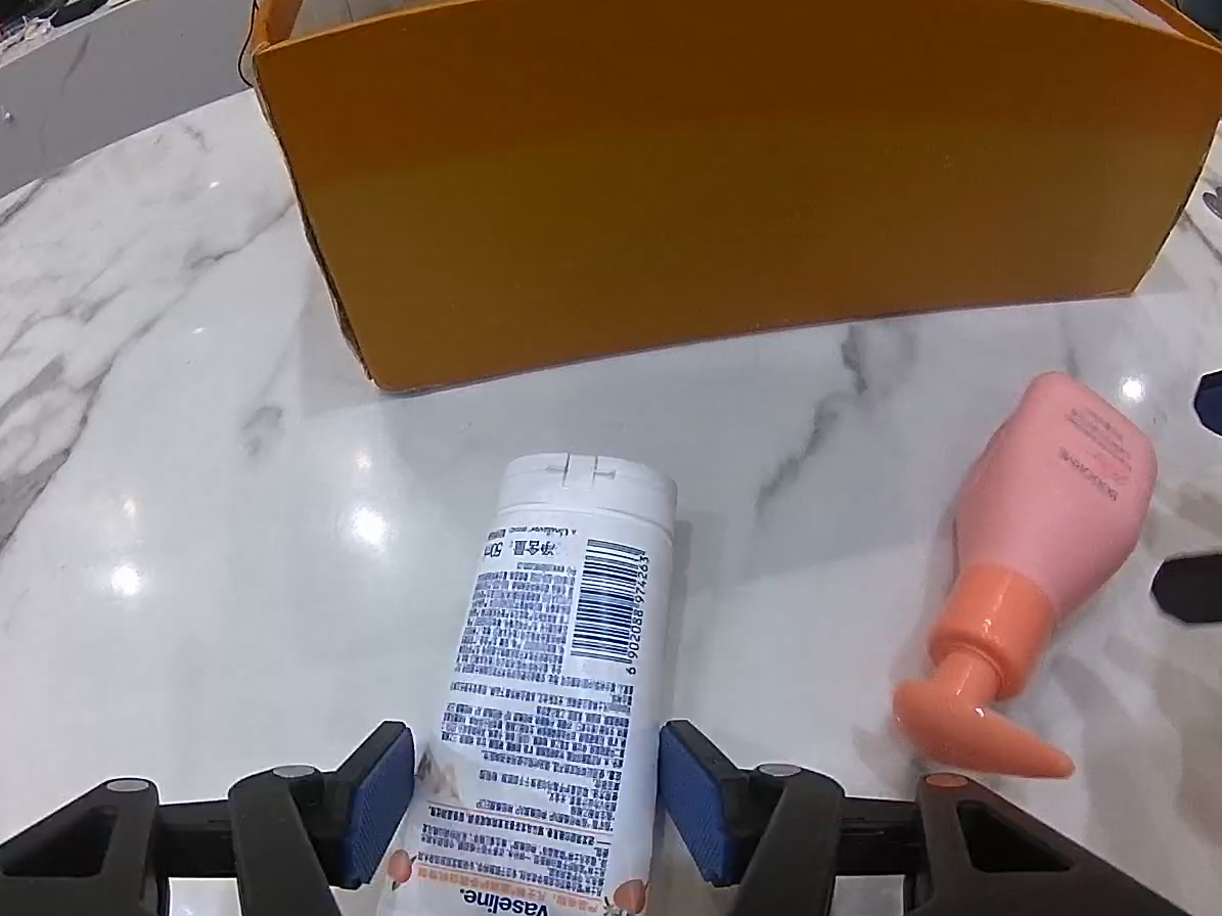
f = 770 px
depth from camera for the white Vaseline tube
I need it in cm. No need to be exact.
13cm
Tell me how far it is between the orange box @ [693, 107] and the barcode @ [608, 620]. I need it in cm. No need to be exact.
11cm
Tell me how long the barcode is, end to end. I need it in cm. No need to be exact.
2cm
